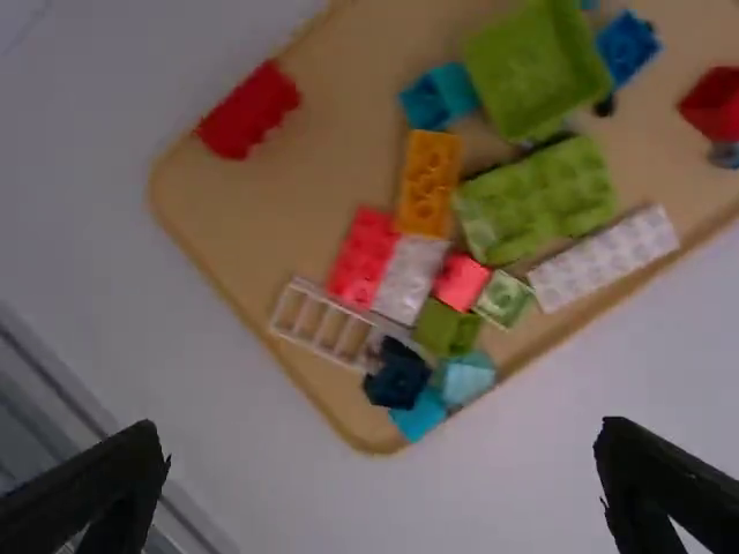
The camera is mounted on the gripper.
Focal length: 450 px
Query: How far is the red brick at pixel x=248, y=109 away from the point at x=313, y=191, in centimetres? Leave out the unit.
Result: 6.5
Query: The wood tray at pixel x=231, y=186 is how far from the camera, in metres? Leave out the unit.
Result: 0.310
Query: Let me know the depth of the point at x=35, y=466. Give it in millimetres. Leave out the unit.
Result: 322
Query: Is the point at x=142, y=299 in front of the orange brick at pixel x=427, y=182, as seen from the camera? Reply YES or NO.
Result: NO
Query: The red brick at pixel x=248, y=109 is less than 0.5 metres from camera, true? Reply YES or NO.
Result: YES
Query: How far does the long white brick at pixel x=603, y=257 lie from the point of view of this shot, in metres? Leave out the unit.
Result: 0.297
